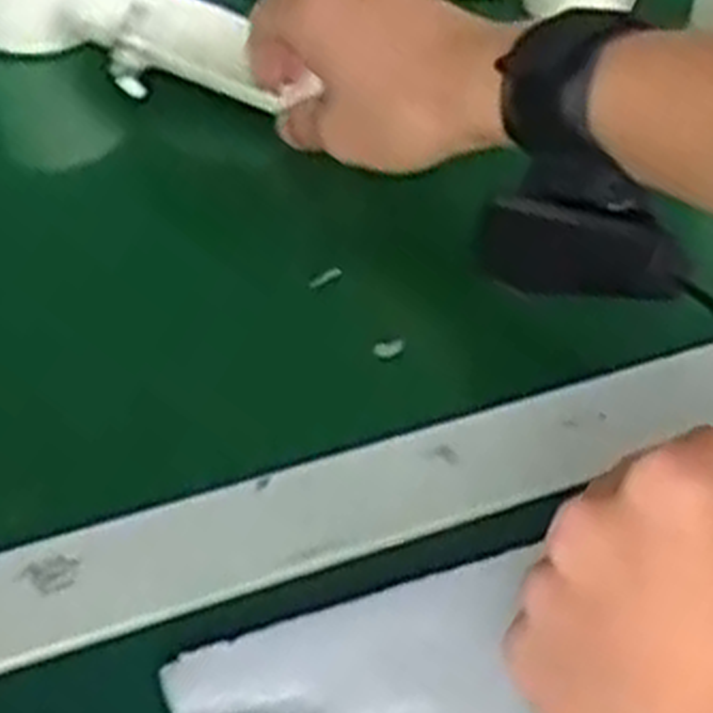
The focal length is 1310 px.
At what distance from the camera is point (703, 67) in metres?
0.389

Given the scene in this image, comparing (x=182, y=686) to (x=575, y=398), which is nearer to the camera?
(x=182, y=686)

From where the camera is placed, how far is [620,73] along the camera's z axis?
408 millimetres

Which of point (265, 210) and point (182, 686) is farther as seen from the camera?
point (265, 210)

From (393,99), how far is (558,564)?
0.221m

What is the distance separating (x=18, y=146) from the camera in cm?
65.4

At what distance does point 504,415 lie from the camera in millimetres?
432

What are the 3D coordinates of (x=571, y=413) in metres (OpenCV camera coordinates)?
(0.072, 0.019, 0.434)

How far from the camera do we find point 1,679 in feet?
1.185

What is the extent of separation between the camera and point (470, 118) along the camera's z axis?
45.2 cm

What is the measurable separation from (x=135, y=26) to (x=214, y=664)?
12.33 inches

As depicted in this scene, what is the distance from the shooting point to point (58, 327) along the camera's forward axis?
0.677 meters

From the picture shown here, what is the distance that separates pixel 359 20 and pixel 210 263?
0.189m

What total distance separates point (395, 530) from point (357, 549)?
0.044ft

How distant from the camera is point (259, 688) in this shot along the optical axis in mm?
342

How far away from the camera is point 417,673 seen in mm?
344

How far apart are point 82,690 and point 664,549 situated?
16.7 cm

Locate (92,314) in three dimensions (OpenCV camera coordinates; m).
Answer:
(-0.127, -0.019, 0.672)

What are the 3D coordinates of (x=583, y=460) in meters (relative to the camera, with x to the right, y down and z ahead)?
(0.074, 0.033, 0.420)

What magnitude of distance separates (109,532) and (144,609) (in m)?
0.030

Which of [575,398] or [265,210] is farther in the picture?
[265,210]

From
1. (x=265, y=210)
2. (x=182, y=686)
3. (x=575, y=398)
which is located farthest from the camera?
(x=265, y=210)

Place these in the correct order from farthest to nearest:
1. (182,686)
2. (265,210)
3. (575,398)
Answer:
(265,210)
(575,398)
(182,686)
